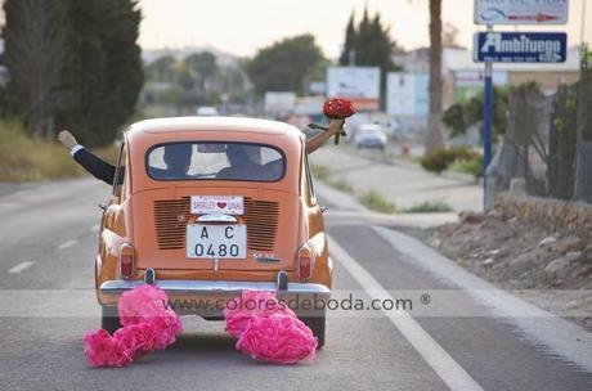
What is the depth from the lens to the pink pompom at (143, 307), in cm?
1062.5
